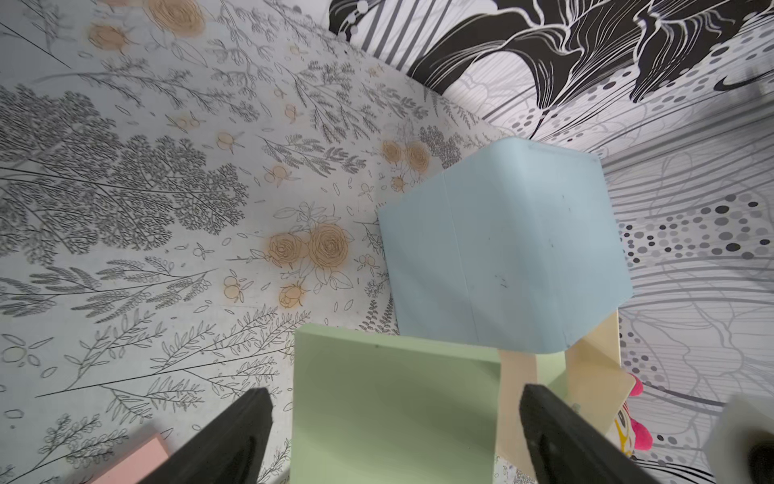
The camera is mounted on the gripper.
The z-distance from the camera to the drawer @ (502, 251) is 18 cm.
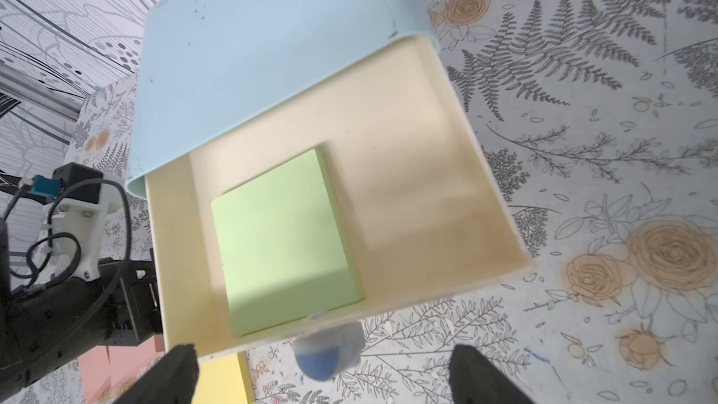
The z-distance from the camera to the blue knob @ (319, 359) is 12 cm.
